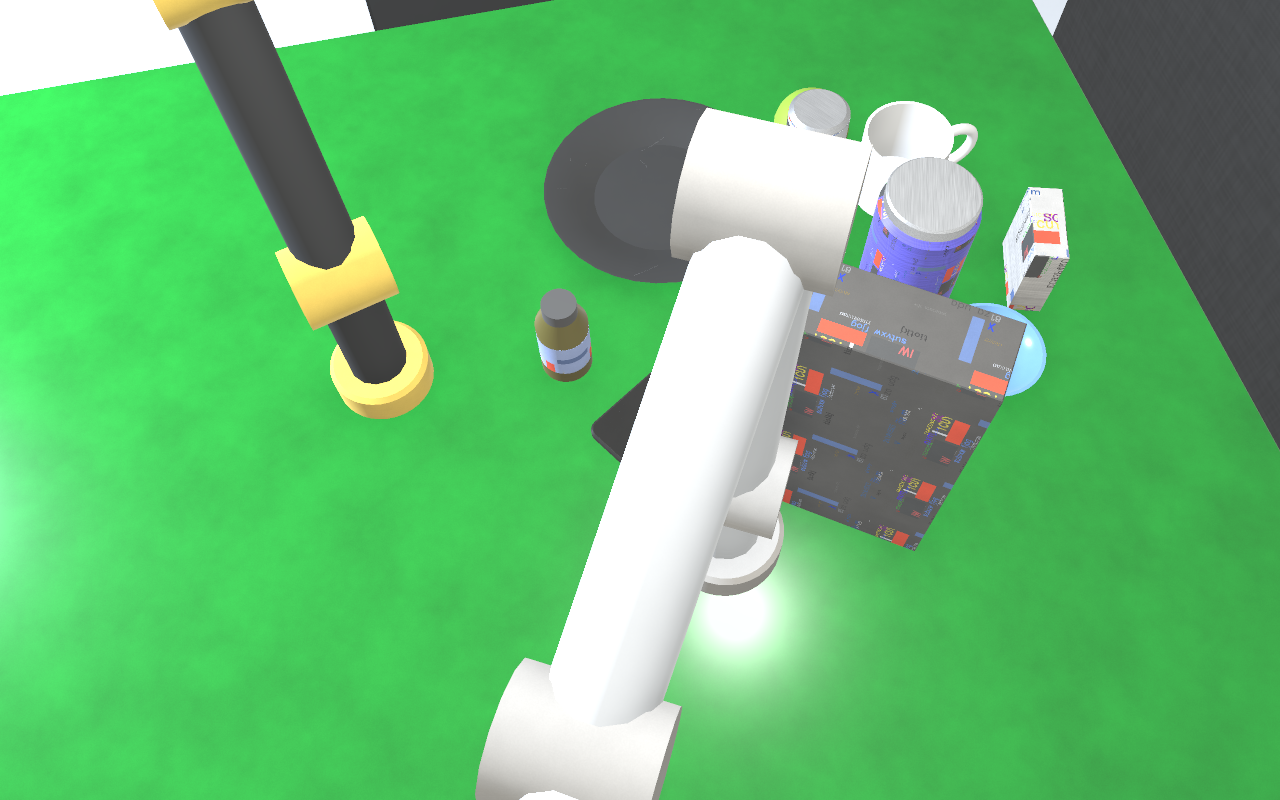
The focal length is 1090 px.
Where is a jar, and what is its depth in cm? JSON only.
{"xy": [924, 224], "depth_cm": 87.4}
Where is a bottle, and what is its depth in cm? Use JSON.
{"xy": [563, 336], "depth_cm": 90.7}
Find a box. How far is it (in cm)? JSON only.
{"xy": [892, 401], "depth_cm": 70.7}
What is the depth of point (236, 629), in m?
0.869
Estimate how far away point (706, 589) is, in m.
0.863
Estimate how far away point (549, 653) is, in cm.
85.5
